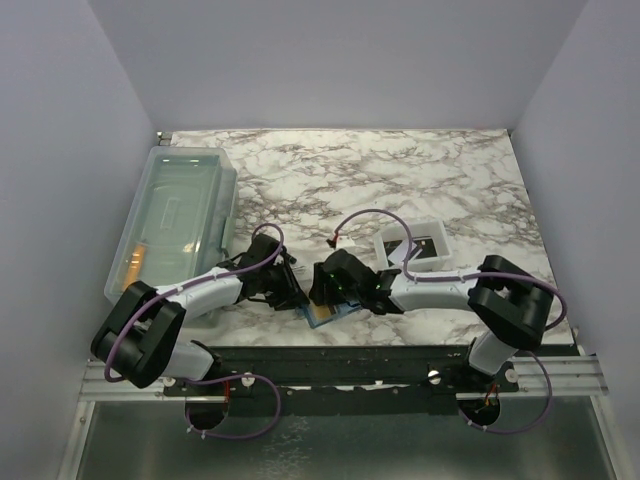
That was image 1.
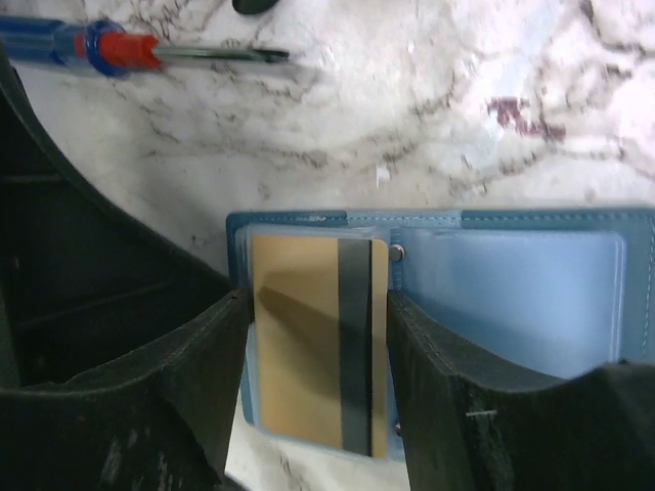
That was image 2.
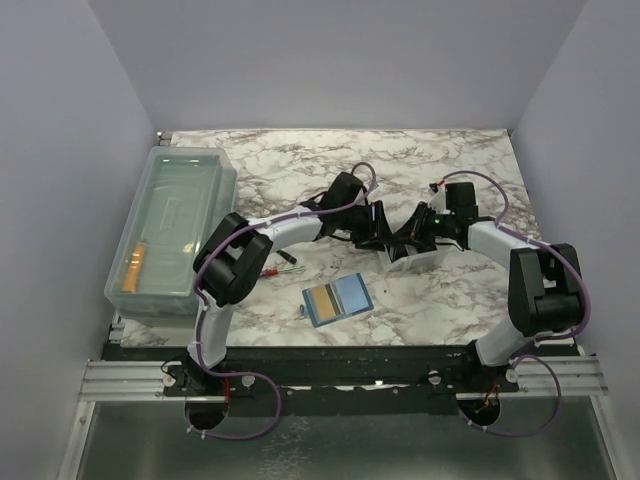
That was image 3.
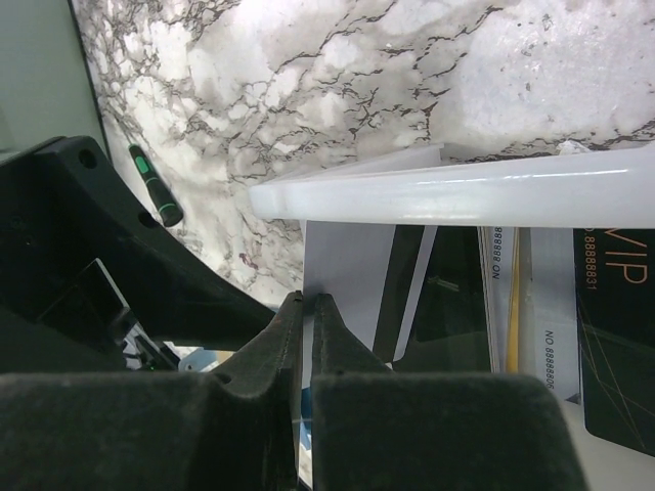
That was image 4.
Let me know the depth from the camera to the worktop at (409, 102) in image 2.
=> Its depth is about 0.143 metres.
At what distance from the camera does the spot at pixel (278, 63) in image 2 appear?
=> Approximately 0.161 metres.
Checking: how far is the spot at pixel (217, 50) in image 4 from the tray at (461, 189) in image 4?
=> roughly 0.233 metres
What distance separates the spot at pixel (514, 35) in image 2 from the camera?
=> Estimated at 0.127 metres.
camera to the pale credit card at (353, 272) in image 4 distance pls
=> That's 0.145 metres.
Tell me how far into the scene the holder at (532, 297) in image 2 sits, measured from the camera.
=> The camera is 0.131 metres from the holder at (532, 297) in image 2.
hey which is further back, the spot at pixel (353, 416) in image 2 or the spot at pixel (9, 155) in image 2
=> Looks like the spot at pixel (353, 416) in image 2.
